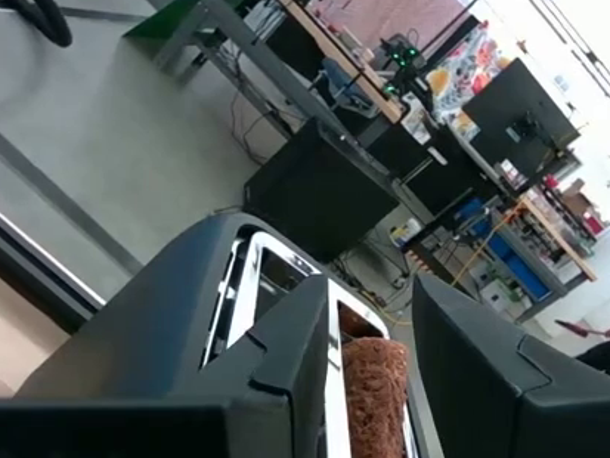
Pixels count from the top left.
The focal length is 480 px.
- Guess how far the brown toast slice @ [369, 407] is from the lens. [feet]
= 0.6
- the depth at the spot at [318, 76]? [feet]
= 7.7
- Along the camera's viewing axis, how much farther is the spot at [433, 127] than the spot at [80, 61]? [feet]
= 1.2
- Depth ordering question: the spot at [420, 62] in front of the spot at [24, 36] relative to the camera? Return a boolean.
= False
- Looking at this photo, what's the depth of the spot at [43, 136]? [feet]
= 5.8
